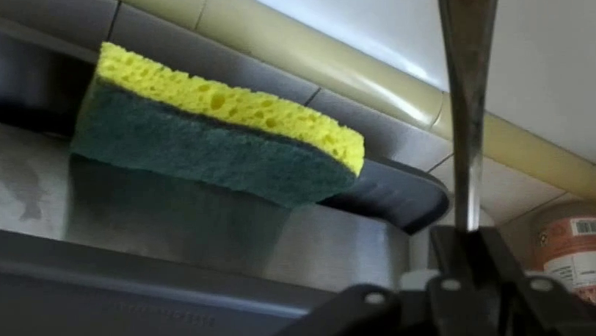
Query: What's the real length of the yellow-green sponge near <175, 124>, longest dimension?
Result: 112 mm
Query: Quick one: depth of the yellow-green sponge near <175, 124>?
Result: 215 mm
